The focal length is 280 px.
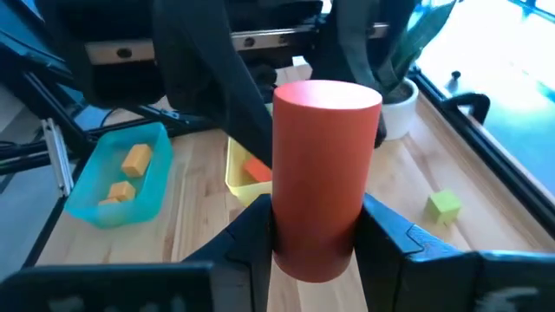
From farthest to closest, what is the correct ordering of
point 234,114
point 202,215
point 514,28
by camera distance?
point 514,28 > point 202,215 > point 234,114

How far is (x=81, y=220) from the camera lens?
48.9 cm

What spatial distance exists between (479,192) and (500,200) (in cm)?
2.6

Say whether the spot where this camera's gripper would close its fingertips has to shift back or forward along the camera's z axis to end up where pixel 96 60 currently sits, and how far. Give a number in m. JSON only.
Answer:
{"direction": "forward", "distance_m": 0.019}

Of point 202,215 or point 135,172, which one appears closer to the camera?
point 202,215

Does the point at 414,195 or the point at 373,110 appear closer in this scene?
the point at 373,110

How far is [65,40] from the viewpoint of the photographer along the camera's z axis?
119 mm

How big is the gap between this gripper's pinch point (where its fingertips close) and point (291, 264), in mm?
25

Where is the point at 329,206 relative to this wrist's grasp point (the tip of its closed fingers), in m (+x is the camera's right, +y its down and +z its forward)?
(0.003, -0.004, -0.028)

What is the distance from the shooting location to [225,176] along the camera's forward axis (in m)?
0.507

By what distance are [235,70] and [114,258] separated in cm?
43.4

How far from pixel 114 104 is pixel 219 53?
6.8 cm

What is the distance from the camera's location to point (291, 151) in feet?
0.254

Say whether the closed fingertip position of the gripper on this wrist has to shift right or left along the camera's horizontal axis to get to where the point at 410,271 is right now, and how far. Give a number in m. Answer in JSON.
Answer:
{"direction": "right", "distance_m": 0.017}

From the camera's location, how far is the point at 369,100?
0.076m

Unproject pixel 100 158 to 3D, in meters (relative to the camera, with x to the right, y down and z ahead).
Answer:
(-0.340, 0.003, 0.521)

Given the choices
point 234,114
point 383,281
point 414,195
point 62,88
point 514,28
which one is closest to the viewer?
point 383,281

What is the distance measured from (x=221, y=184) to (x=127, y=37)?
38.1 centimetres

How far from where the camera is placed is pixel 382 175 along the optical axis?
17.81 inches

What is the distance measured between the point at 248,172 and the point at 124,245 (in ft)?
0.740

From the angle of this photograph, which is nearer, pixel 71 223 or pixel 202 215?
pixel 202 215

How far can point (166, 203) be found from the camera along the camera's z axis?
485 mm

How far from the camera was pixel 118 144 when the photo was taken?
56.5 cm

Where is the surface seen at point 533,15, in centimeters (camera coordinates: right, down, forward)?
(74.8, -42.2, 83.1)

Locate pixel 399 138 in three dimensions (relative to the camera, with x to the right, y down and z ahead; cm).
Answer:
(20.9, -3.3, 50.2)

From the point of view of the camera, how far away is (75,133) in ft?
1.840

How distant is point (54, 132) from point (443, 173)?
70.1cm
